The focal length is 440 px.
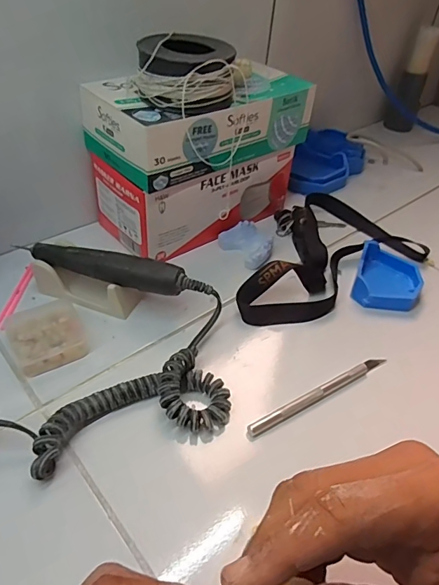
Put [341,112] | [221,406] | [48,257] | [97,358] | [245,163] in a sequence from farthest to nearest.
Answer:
[341,112] → [245,163] → [48,257] → [97,358] → [221,406]

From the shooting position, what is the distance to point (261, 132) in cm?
43.0

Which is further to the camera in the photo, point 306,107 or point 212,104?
point 306,107

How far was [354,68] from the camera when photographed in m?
0.743

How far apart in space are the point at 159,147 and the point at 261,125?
117 mm

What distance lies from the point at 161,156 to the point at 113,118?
5.2 centimetres

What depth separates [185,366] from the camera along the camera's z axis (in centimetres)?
32.8

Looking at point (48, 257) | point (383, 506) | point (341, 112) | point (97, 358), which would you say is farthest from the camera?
point (341, 112)

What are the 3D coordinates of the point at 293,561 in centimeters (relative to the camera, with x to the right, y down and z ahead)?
(2.7, 9.7, 15.8)

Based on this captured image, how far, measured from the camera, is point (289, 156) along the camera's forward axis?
1.602ft

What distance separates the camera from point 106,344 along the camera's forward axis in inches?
14.62

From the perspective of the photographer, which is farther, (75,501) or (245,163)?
(245,163)

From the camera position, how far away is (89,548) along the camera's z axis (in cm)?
25.6

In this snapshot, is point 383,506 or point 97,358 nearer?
point 383,506

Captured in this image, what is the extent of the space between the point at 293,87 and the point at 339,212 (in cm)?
16.3

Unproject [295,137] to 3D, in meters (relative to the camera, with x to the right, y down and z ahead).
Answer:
(0.082, -0.167, 0.470)

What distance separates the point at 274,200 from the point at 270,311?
0.180 metres

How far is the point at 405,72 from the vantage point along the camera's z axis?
706 millimetres

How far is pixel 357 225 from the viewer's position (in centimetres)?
52.6

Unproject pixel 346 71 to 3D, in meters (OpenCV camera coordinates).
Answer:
(0.218, -0.380, 0.753)

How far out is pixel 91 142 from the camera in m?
0.419

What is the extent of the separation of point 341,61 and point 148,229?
1.790ft

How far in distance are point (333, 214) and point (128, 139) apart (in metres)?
0.277
